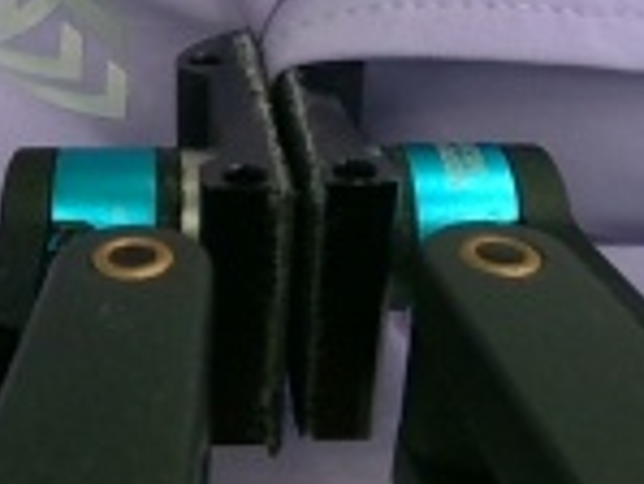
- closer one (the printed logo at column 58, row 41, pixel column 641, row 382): pixel column 641, row 382
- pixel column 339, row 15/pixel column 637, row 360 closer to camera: pixel column 637, row 360
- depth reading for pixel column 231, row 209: 0.085 m
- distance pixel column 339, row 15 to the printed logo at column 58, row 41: 0.039 m
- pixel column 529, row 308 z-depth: 0.071 m
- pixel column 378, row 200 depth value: 0.086 m
